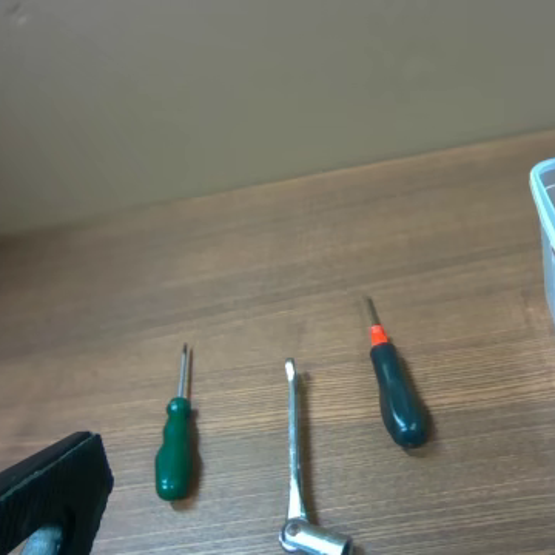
### Is the statement 'the screwdriver at pixel [173, 460] is to the right of the gripper, as the camera sees it' true or false?
false

### Would a gripper starting at the right edge of the image have more or less risk of hitting the screwdriver at pixel [173, 460] than one at the left edge?
less

